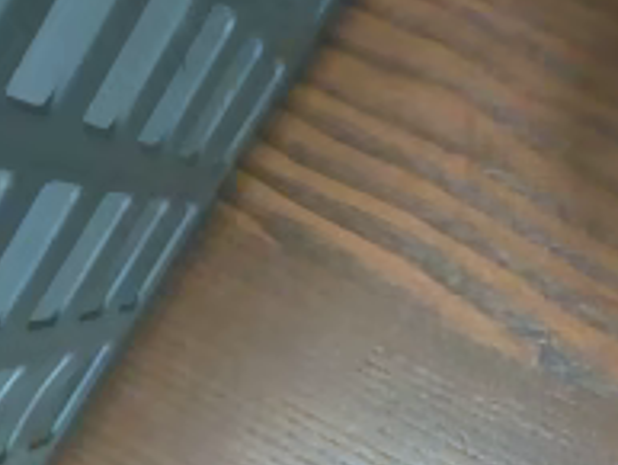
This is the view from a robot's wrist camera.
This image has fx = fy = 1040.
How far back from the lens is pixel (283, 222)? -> Roughly 11.4in.
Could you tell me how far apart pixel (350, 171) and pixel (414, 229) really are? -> Roughly 0.9in.
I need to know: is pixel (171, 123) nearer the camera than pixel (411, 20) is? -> Yes.
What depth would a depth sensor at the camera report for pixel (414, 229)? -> Roughly 11.0in.
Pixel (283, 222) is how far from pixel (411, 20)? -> Roughly 2.5in.
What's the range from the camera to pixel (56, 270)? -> Roughly 8.5in.
